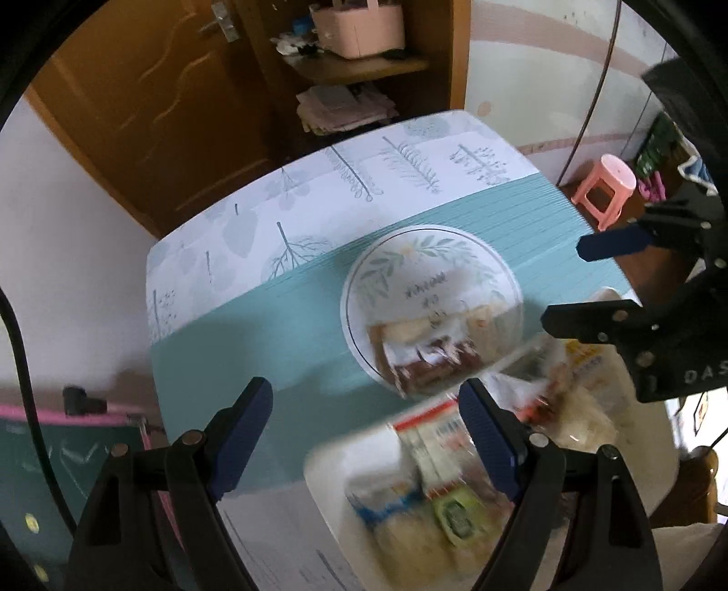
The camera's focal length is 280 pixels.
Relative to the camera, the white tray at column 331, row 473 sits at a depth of 21cm.
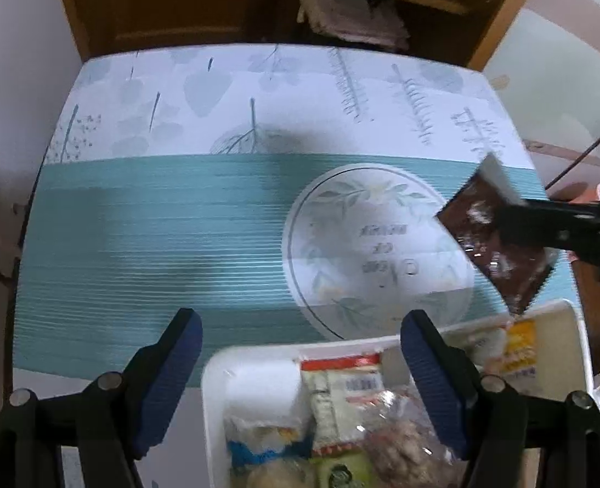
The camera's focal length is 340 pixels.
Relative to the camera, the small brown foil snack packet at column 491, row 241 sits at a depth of 16cm.
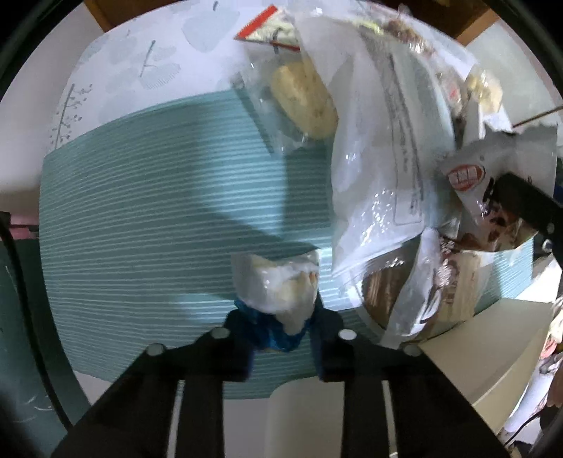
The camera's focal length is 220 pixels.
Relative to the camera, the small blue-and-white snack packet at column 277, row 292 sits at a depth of 9cm.
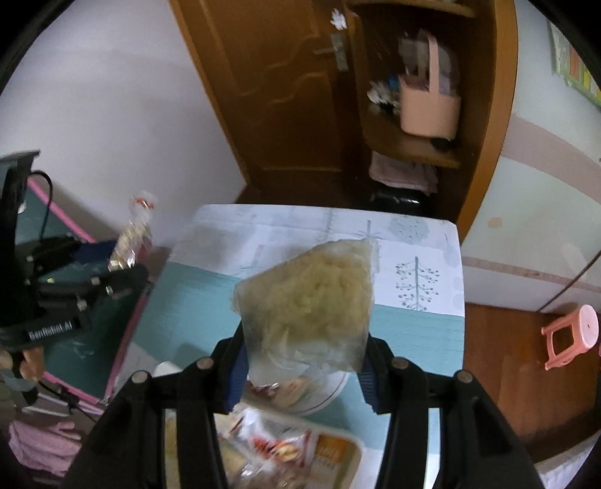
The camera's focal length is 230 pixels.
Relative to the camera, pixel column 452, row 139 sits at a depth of 49cm.
